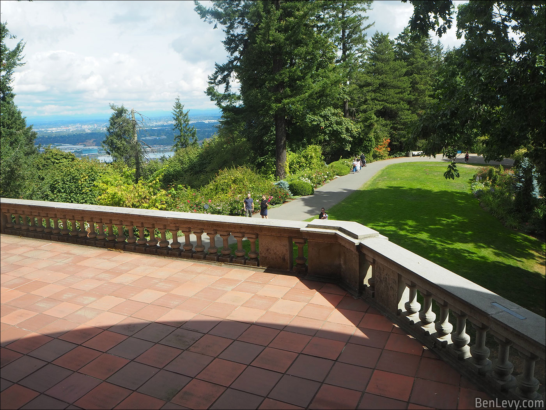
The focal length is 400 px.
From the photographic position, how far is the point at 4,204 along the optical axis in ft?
25.0

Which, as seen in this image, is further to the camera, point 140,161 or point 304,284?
point 140,161

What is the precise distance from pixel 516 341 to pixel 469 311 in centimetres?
48

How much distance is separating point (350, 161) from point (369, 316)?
35.4m

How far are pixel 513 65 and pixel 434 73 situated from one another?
46.6m

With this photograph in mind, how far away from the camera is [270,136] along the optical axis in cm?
3281

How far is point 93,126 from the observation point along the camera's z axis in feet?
226

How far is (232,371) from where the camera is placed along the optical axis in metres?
3.52

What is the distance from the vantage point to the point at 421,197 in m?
22.5

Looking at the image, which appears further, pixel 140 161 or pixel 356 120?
pixel 356 120

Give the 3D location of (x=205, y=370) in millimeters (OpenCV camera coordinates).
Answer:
(-595, 1453, 3541)

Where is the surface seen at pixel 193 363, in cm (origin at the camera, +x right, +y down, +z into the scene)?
(-72, 143, 364)

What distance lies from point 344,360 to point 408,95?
49.7m

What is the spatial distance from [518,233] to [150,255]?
1646 centimetres

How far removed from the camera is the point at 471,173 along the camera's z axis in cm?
3067

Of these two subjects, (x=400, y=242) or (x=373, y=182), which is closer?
(x=400, y=242)

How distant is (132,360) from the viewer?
3656 mm

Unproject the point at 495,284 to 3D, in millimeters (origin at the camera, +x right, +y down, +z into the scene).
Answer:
(6277, 2232, 11375)

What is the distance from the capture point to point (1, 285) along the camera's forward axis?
2078 millimetres

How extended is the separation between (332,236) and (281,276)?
101 cm

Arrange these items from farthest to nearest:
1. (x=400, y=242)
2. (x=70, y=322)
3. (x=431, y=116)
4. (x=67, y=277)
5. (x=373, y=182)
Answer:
(x=373, y=182), (x=400, y=242), (x=431, y=116), (x=67, y=277), (x=70, y=322)

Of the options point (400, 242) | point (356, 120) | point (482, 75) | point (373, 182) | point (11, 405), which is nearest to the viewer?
point (11, 405)

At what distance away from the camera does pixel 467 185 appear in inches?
1039
